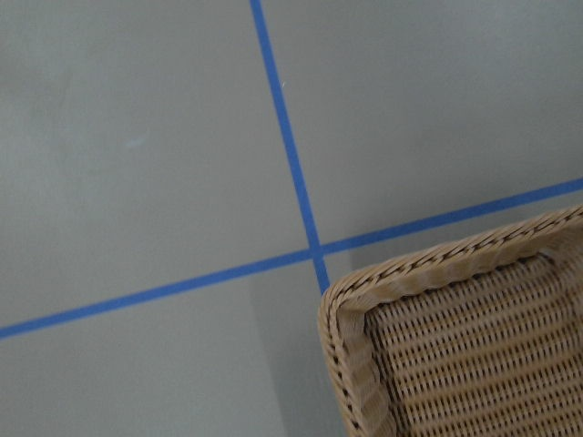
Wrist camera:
**Pixel (474, 76) is how far from pixel (153, 134) in centimetres?**
32

**the depth at pixel (62, 228) in centimetres?**
42

**What's the distance to pixel (153, 134) from the camera position in centimetres?**
43

**If I'm looking through this camera, how far away is pixel (207, 340) in centimetres?**
40

**Looking at this photo, what's the depth of pixel (238, 389) in centimetres?**
39

